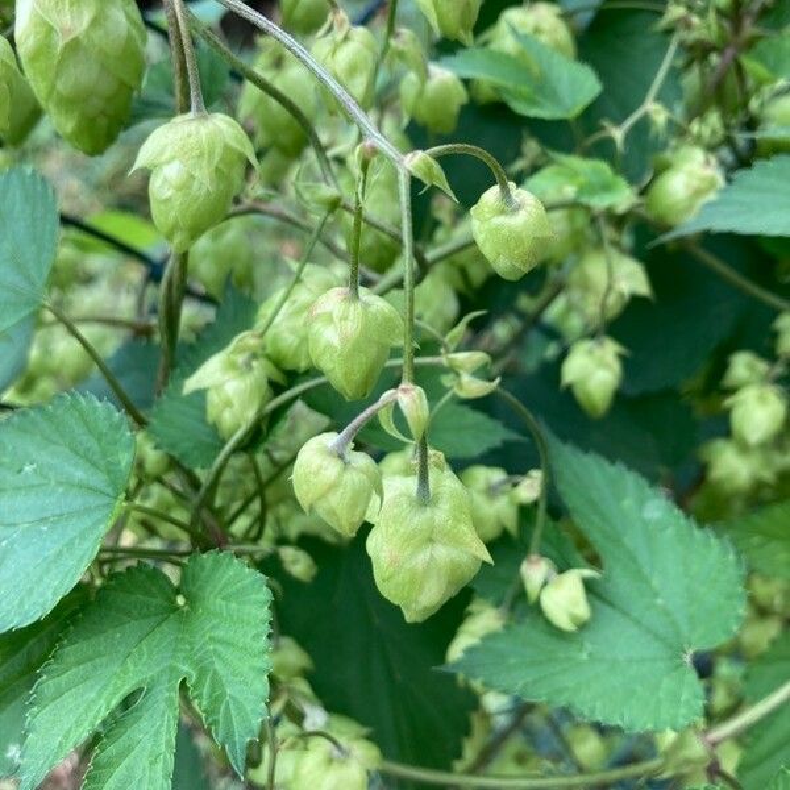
Input: Tell me the distance between the camera and the green stem at (522,782). Roughly is fine. Use a full sentence.
Output: Along the camera's viewing axis, the green stem at (522,782) is 16 inches out.
Input: How far away from the viewer does the point at (78,71) sit? Roughly is fine. Use a full sentence.
Output: In camera coordinates, the point at (78,71) has a depth of 13 inches.
Input: distance camera the thin stalk at (99,365)
Roughly is fine. Use a full sentence.
Output: Measured from the camera, the thin stalk at (99,365) is 16 inches away.
Input: Roughly how far is the serrated leaf at (627,606) from the green hop cone at (424,543) in the actual scene? Roughly is fine. Use a full sentence.
Output: The serrated leaf at (627,606) and the green hop cone at (424,543) are 4 inches apart.
